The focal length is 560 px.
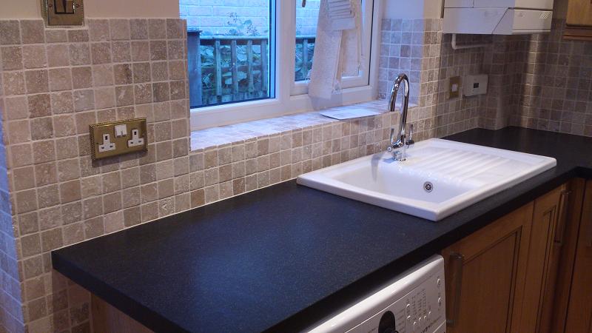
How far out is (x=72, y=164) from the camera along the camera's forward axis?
4.08 feet

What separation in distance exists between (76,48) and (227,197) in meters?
0.61

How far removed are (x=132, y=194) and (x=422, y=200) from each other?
3.31 ft

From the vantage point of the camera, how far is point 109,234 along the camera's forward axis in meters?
1.35

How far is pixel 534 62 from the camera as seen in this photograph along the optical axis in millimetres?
2662

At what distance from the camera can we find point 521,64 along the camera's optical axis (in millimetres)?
2697

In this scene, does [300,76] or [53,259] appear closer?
[53,259]

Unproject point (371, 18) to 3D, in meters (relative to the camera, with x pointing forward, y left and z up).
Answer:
(2.33, -0.31, 0.62)

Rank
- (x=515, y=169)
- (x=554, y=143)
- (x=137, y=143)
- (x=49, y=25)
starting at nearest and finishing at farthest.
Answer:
(x=49, y=25) < (x=137, y=143) < (x=515, y=169) < (x=554, y=143)

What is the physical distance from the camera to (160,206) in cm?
146

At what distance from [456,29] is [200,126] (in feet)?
3.77

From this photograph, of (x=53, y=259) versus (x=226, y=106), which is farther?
(x=226, y=106)

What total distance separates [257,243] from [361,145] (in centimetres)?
83

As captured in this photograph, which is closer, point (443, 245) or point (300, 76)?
point (443, 245)

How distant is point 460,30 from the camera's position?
88.7 inches

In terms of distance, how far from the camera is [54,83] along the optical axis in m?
1.18

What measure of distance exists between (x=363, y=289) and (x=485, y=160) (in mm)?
1144

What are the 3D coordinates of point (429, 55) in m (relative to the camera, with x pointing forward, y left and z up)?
(2.27, -0.54, 0.45)

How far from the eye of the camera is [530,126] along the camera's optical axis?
2734 mm

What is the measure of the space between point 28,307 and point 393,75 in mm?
1645

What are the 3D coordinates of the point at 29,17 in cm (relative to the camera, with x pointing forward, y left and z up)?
(112, 53, 30)

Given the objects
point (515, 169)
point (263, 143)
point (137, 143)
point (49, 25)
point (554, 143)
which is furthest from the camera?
point (554, 143)

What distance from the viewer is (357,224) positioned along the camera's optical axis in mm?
1459
